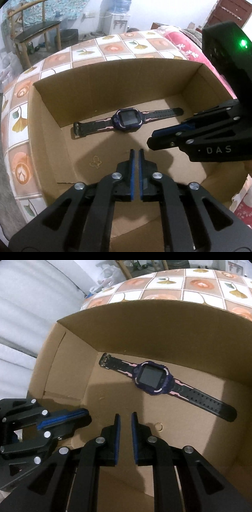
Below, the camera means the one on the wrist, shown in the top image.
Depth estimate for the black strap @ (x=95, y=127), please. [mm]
199 millimetres
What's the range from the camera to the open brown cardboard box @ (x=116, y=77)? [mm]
156 millimetres
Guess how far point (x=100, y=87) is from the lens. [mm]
161 millimetres
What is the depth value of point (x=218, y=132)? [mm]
73 millimetres
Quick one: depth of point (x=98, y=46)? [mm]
336 millimetres
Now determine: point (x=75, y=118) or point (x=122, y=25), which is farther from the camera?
Point (x=122, y=25)
